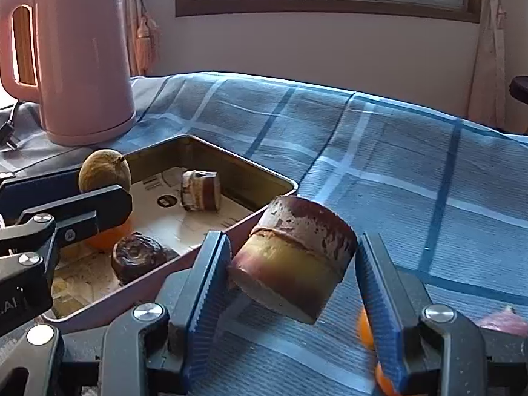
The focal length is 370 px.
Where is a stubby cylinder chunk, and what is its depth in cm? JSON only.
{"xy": [297, 253], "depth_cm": 10.4}
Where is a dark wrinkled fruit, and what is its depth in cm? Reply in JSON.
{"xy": [135, 253], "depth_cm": 22.6}
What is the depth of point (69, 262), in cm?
23.8
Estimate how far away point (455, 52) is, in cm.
203.2
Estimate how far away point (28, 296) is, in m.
0.084
